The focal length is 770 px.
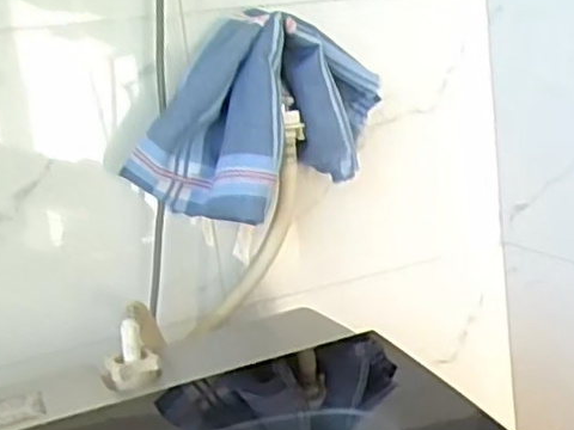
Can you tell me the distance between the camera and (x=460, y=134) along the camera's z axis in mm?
891

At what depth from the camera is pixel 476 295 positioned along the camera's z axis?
0.925m

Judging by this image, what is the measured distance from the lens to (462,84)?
2.880 feet

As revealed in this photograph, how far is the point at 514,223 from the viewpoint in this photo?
89.1cm

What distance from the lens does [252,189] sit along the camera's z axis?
25.76 inches

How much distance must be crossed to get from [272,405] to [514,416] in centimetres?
37.8

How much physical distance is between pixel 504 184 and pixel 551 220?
0.351ft

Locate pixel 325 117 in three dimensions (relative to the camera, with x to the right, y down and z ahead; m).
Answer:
(0.036, -0.091, 0.715)

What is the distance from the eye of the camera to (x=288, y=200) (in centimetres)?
71.7

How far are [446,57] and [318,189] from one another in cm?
21.8

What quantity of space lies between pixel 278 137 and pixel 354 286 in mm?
265

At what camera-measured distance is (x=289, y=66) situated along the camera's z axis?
69.5 cm

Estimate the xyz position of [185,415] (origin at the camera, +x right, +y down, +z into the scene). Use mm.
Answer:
(-97, 192, 745)

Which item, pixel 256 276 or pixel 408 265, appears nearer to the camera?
pixel 256 276

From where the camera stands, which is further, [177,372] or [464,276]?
[464,276]

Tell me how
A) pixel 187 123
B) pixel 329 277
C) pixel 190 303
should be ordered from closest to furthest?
pixel 187 123 → pixel 190 303 → pixel 329 277

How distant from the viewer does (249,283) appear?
752 millimetres

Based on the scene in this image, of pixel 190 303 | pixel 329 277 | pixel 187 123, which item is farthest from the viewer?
pixel 329 277

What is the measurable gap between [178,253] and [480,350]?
41.3cm

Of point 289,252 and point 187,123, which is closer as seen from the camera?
point 187,123

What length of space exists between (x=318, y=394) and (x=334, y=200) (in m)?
0.208

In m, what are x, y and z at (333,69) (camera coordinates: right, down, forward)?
(0.043, -0.135, 0.714)

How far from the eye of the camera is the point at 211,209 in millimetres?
702
